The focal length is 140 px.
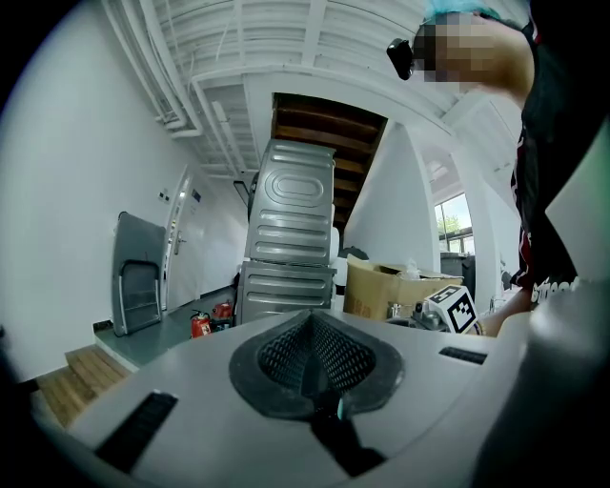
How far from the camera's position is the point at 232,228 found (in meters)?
3.392

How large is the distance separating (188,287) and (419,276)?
281.9cm

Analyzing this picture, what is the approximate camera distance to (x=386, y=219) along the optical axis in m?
1.485

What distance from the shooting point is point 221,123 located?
46.55 inches

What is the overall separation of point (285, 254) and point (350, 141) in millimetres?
1565

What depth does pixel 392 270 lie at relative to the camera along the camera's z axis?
97.7 cm

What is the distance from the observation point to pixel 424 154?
1.761m

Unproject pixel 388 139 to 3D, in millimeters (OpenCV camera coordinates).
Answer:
(1007, -1239, 1407)

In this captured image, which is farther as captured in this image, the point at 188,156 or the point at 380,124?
the point at 188,156

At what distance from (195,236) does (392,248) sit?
272.9 cm

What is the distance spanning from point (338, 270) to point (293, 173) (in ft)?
3.276

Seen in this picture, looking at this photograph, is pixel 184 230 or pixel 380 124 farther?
pixel 184 230

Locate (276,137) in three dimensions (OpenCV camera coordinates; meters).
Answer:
(-0.320, -1.141, 1.381)

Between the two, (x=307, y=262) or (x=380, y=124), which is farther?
(x=380, y=124)

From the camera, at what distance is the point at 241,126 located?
149.0 cm

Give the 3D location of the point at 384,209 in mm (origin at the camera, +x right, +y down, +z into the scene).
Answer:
(909, -367, 1530)

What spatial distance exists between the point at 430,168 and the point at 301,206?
2.903m

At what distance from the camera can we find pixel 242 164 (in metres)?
2.024

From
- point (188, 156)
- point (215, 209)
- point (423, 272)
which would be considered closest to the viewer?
point (423, 272)

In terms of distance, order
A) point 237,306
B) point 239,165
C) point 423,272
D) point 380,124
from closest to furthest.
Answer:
point 237,306 → point 423,272 → point 380,124 → point 239,165

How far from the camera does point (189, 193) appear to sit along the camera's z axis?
1705mm

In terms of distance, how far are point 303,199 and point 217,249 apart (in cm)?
270.8

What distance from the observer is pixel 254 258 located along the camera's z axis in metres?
0.748
